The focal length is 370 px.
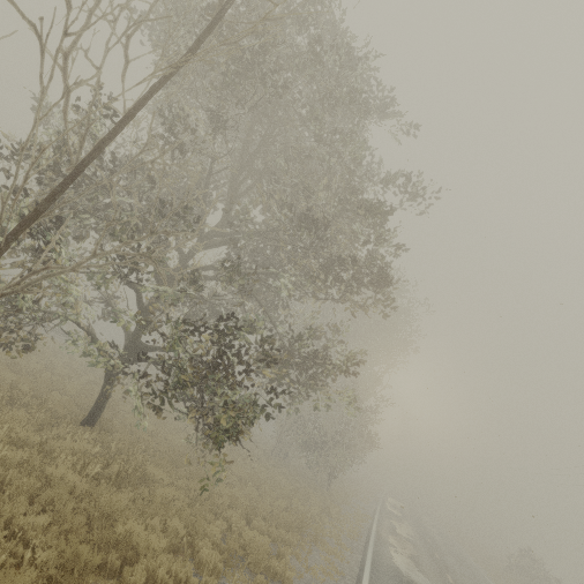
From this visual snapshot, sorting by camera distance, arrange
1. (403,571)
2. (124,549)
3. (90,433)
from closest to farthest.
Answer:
(124,549), (90,433), (403,571)

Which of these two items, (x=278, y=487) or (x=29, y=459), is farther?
(x=278, y=487)

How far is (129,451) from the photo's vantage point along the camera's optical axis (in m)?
10.7

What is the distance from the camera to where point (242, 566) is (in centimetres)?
821

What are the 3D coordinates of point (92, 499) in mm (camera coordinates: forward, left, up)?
(7302, 4090, -4240)

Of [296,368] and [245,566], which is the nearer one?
[245,566]

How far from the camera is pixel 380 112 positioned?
13.2 m

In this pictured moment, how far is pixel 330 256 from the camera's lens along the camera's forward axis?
11612 millimetres

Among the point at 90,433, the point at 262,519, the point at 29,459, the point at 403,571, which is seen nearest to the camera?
the point at 29,459

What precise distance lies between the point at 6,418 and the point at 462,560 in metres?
29.4

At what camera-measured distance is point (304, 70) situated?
1076 centimetres

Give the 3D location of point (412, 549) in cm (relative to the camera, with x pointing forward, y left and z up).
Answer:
(1974, -627, -1357)

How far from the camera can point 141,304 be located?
1153cm

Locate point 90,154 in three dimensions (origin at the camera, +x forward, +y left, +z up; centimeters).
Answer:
(586, 330, 225)

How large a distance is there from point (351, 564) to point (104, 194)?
1422cm

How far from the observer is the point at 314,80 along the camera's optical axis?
36.9 feet

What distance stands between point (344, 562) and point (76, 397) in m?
11.8

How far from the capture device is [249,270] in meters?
13.2

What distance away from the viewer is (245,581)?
7.67 meters
